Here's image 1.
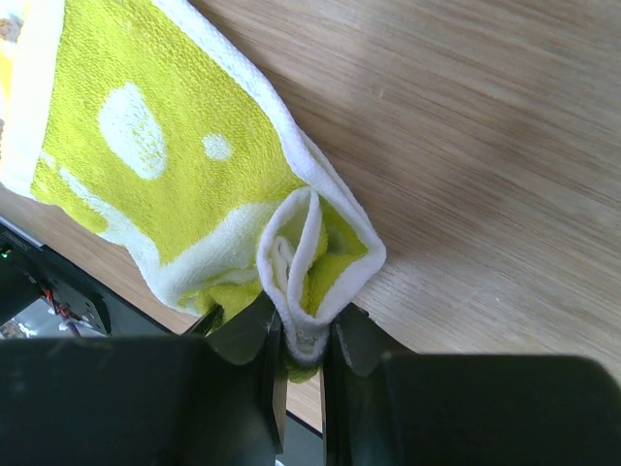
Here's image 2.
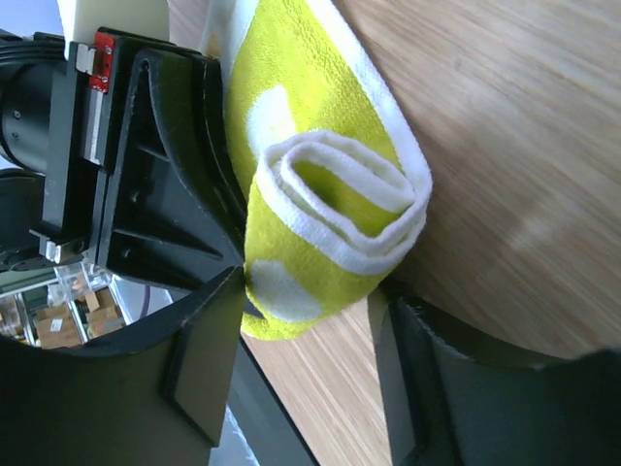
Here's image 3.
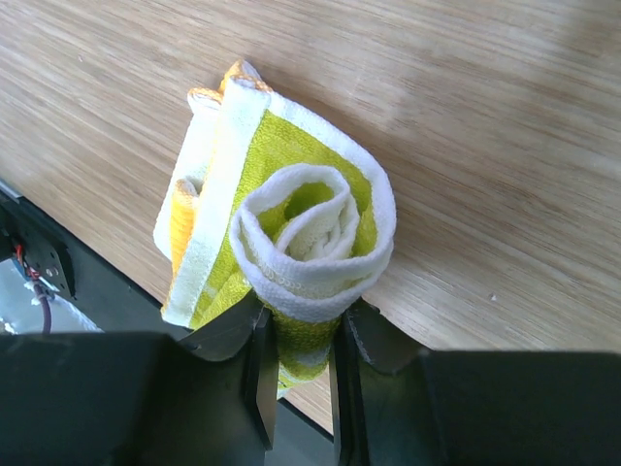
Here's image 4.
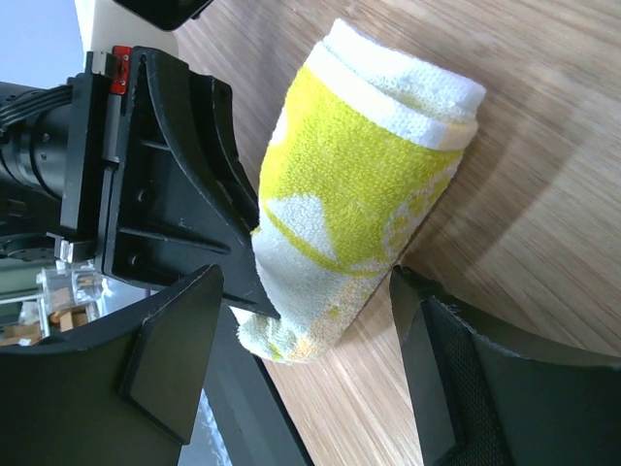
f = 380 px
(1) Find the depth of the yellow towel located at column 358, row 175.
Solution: 11.0 cm.
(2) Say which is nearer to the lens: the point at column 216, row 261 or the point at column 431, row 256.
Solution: The point at column 431, row 256.
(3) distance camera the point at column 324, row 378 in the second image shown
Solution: 20.9 cm.
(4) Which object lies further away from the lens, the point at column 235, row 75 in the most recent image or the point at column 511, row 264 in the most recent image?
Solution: The point at column 235, row 75 in the most recent image.
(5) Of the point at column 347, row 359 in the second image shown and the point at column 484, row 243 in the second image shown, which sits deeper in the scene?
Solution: The point at column 347, row 359 in the second image shown.
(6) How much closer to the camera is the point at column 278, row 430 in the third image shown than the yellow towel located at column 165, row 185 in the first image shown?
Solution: 6.5 cm.
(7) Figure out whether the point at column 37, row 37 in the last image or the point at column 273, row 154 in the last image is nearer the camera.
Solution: The point at column 273, row 154 in the last image.
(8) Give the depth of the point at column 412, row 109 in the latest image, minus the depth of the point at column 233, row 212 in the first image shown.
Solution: -3.8 cm.
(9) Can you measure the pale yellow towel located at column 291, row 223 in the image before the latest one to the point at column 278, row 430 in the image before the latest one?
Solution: 5.4 cm.
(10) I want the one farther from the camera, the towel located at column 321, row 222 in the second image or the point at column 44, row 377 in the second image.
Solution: The towel located at column 321, row 222 in the second image.
